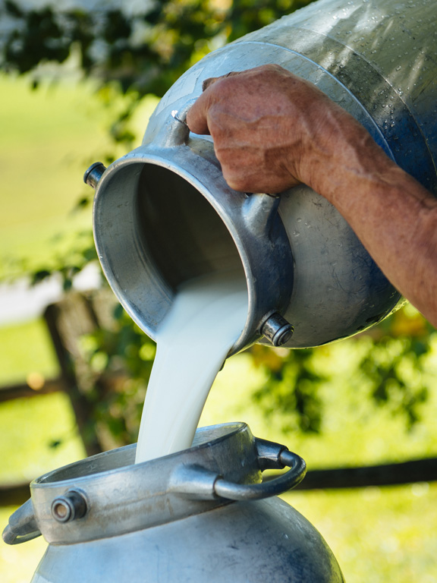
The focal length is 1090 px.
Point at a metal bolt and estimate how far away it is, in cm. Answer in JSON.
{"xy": [69, 506], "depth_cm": 86.2}
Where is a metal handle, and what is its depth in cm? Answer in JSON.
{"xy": [234, 491], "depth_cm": 83.9}
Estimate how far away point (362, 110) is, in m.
0.903
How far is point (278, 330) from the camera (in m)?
0.902
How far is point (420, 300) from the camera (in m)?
0.823
